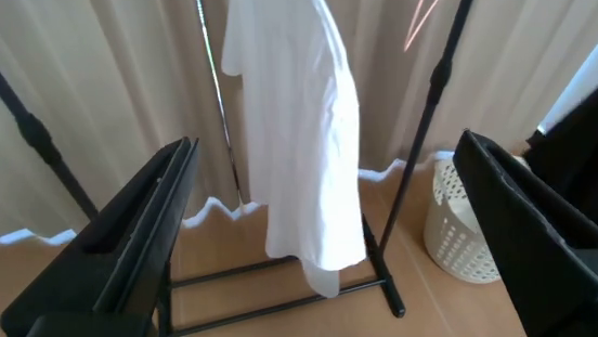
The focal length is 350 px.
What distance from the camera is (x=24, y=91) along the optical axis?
934 millimetres

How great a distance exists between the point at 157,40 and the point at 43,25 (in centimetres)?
24.6

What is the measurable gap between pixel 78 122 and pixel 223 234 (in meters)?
0.652

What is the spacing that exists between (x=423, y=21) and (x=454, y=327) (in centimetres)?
98.9

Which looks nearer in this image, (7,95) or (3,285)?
(7,95)

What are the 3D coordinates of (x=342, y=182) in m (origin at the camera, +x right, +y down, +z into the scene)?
(0.057, 0.018, 0.467)

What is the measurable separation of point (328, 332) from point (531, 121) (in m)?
1.295

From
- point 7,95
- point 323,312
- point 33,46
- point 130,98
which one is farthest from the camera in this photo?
point 323,312

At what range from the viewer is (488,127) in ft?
5.113

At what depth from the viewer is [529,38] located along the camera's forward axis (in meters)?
1.216

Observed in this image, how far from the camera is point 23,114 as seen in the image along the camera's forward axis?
542 mm

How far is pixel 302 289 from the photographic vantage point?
1261 millimetres

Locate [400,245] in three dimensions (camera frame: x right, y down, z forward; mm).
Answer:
(391, 297, 1376)

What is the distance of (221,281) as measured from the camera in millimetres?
1286

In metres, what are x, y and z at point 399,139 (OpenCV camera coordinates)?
(0.411, -0.121, 1.459)

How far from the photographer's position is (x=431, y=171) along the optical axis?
5.348 ft

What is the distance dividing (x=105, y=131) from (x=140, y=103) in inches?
5.96

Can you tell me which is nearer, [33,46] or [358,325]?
[33,46]

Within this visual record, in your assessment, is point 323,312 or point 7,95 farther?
point 323,312

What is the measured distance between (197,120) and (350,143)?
31.87 inches

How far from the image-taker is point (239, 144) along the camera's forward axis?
1212 mm

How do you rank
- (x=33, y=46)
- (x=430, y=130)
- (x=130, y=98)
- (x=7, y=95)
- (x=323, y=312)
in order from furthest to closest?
(x=430, y=130) → (x=323, y=312) → (x=130, y=98) → (x=33, y=46) → (x=7, y=95)

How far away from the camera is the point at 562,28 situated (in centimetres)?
121.6
